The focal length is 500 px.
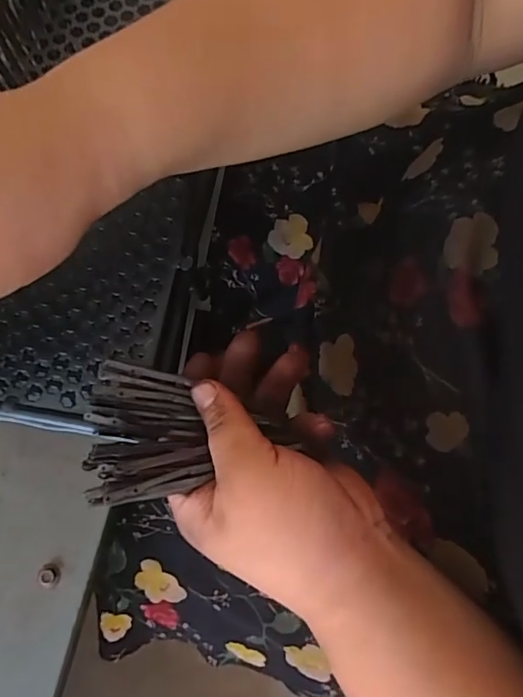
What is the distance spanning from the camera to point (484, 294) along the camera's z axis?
0.27m

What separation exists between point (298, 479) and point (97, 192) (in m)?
0.14

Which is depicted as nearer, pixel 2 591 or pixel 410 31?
pixel 410 31

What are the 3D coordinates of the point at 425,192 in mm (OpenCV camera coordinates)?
(103, -98, 316)

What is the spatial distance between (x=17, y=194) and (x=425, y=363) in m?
0.22

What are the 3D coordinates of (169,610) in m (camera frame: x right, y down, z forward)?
(-0.069, 0.197, 0.376)

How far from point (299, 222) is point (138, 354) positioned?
209 millimetres

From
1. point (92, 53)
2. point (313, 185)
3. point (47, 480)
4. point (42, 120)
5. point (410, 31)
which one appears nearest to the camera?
point (42, 120)

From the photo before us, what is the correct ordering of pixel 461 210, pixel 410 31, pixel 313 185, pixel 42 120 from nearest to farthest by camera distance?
pixel 42 120 < pixel 410 31 < pixel 461 210 < pixel 313 185

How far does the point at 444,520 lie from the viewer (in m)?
0.27

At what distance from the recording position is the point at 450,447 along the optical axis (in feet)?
0.87

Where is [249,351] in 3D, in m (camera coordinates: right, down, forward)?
(-0.006, 0.001, 0.260)

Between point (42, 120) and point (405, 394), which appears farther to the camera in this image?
point (405, 394)

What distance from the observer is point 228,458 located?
0.22 meters

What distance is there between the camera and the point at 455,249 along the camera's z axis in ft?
0.89

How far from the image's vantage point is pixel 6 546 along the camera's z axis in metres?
0.32

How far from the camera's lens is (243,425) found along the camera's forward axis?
0.750 feet

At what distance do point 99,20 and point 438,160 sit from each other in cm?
22.5

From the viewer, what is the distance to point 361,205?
1.251ft

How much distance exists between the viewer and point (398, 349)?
0.30 metres

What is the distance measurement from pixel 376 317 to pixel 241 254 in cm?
15.6
